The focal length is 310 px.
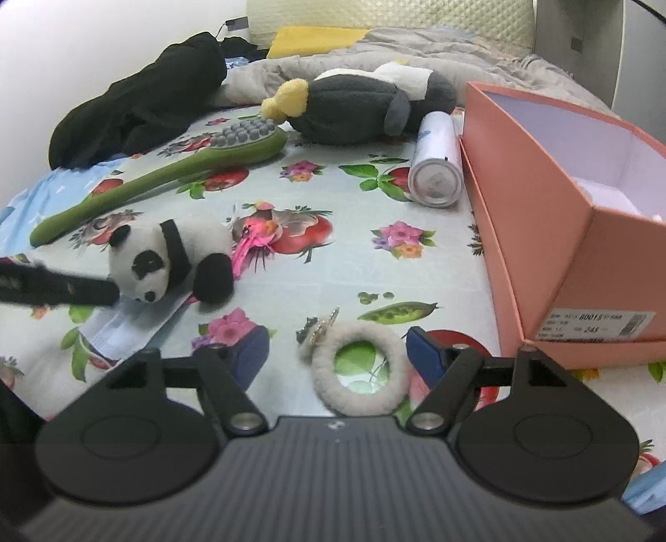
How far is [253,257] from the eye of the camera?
0.876 feet

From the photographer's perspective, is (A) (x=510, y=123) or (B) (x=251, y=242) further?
(B) (x=251, y=242)

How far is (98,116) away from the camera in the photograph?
0.489 m

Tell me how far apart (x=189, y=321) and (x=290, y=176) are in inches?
9.17

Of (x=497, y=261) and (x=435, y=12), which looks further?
(x=435, y=12)

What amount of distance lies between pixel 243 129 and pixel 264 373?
35.4 centimetres

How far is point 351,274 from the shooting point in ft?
0.804

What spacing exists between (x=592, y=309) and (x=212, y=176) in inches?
17.42

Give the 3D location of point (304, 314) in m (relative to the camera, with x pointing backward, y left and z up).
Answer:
(-0.216, 0.024, -0.040)

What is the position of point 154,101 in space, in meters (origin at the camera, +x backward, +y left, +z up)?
(-0.514, 0.392, 0.332)

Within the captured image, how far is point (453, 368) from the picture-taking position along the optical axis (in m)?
0.078

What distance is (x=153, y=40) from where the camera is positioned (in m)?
1.269

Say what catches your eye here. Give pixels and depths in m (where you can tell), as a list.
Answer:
- fluffy ring (358, 367)
- pink box (583, 259): 0.106 m

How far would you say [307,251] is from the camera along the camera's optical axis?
0.884ft

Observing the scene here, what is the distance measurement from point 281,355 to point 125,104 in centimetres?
65.0

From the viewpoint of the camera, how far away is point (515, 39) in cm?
130.4

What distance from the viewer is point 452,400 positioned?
0.063m

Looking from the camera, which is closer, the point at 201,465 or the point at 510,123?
the point at 201,465
